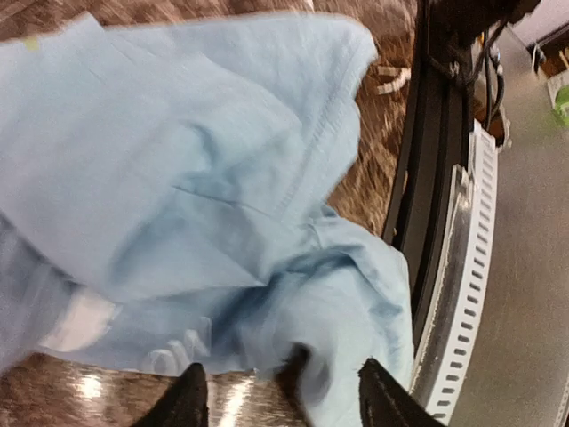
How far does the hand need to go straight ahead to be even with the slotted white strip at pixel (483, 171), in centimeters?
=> 17.6
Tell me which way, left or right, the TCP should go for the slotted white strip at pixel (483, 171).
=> right
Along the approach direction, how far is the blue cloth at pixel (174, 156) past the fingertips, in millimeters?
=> 52
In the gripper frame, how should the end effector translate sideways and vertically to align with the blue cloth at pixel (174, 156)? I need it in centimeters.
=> 4.4 left / 6.1 up
